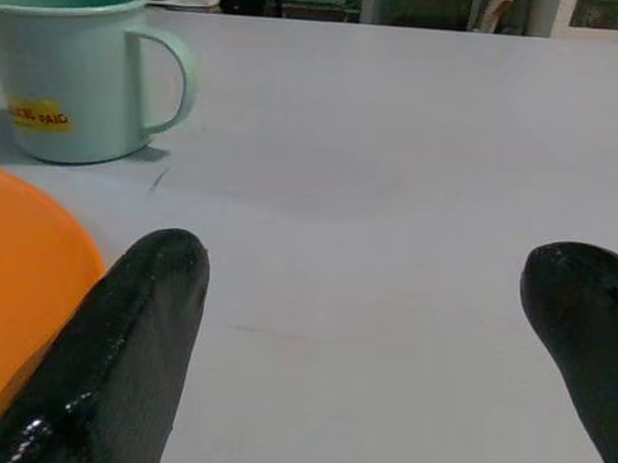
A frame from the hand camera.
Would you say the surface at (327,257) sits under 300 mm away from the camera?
yes

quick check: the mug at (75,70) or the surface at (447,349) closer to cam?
The surface at (447,349) is nearer the lens.

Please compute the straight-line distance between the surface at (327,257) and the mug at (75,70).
About 153 mm, straight-line.

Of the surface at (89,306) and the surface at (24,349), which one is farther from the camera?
The more distant is the surface at (24,349).

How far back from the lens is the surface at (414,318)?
Close to 191 mm.

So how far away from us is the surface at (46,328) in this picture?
Somewhere near 171 mm.

